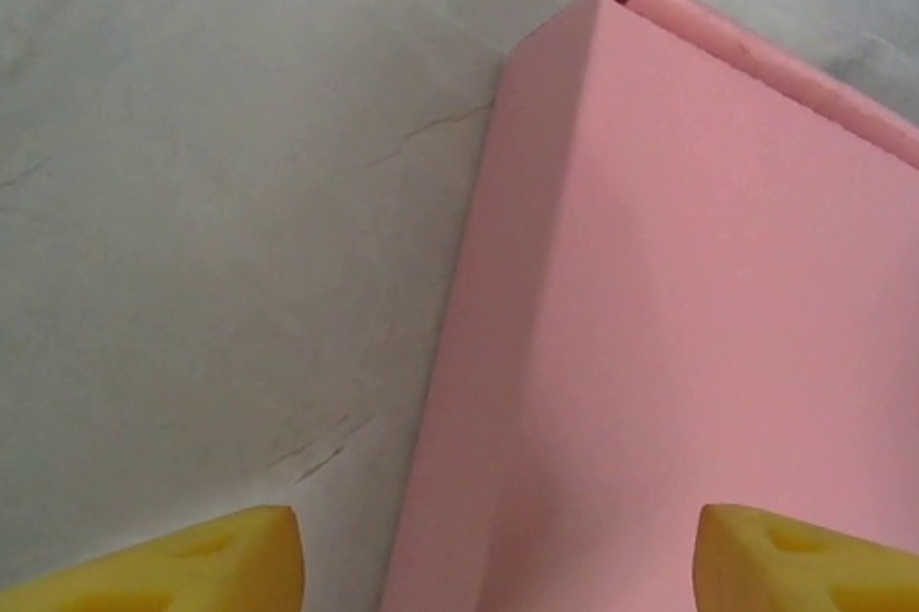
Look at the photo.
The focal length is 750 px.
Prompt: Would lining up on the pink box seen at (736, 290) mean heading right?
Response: yes

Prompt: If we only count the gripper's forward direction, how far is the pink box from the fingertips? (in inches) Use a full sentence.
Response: Counting only the direction the gripper points, the pink box is ahead of the jaw tips by 1.7 inches.

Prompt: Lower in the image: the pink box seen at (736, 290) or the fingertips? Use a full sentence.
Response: In the image, the fingertips appear lower than the pink box seen at (736, 290).

